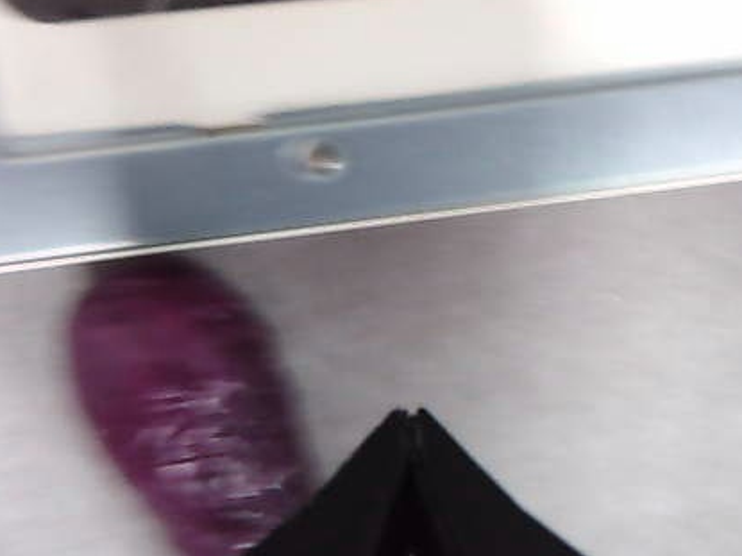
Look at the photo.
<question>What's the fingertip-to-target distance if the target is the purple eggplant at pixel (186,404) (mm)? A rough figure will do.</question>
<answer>roughly 73 mm</answer>
